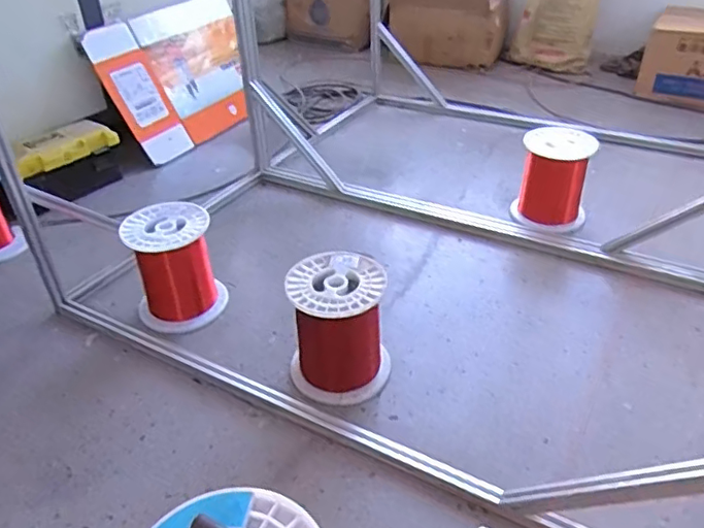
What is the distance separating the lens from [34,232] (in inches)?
55.91

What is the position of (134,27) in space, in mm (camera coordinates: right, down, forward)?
(-753, -820, 2043)

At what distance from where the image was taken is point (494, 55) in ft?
8.962

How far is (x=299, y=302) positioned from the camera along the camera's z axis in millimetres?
1090

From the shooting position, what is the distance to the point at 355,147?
207.6 centimetres

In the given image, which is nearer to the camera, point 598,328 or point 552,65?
point 598,328

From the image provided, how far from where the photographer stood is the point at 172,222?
1295mm

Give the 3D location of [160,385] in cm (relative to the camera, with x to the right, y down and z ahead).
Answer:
(-40.2, 25.4, 123.7)

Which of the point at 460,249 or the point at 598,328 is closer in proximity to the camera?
the point at 598,328

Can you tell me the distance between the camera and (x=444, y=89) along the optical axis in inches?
100.28

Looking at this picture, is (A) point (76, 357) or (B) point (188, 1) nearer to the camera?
(A) point (76, 357)

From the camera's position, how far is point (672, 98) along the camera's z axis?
231.6 cm

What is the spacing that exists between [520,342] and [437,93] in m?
1.456

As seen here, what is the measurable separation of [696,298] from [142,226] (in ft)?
4.259

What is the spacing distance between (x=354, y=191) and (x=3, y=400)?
1105 mm

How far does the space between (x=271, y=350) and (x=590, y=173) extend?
1.227m

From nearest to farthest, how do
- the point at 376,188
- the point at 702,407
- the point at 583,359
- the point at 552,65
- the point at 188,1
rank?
the point at 702,407
the point at 583,359
the point at 376,188
the point at 188,1
the point at 552,65

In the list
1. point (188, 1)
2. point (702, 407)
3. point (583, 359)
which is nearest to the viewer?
point (702, 407)

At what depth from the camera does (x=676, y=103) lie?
91.33 inches

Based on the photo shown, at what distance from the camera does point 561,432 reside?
3.619 feet

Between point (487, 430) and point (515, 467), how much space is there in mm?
87

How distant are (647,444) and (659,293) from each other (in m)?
0.487

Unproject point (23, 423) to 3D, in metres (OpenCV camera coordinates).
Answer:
(-0.650, 0.315, 1.165)
